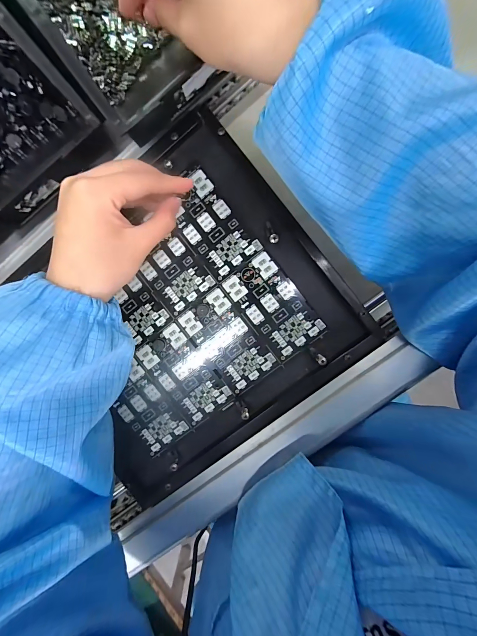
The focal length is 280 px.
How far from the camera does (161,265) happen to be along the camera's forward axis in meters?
0.27

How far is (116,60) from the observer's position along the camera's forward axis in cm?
22.9

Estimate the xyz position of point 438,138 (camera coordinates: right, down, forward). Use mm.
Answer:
(111, -101, 158)

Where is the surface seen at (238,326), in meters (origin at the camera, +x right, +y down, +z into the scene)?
(-0.002, 0.007, 0.281)

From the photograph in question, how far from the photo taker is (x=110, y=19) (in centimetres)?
22.6

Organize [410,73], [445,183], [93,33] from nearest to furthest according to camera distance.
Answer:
[410,73], [445,183], [93,33]

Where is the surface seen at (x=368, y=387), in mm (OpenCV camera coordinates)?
(123, 65, 284)

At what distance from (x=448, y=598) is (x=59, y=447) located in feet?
0.70

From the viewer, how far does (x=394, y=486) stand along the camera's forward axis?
0.679 ft

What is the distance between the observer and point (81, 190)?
16.0cm

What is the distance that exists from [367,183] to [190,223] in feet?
0.52

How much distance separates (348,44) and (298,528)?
31.4 centimetres

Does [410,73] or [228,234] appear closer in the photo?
[410,73]

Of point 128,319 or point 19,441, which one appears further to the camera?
point 128,319

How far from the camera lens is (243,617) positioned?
199 mm

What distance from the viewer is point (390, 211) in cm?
20.1

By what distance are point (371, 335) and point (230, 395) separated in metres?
0.15

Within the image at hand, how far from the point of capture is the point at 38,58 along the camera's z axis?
0.16m

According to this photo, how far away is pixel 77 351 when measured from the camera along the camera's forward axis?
168 millimetres

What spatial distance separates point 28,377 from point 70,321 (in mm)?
37

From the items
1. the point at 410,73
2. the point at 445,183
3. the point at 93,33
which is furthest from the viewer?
the point at 93,33

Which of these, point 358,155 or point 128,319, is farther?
point 128,319

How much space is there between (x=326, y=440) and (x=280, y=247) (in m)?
0.19
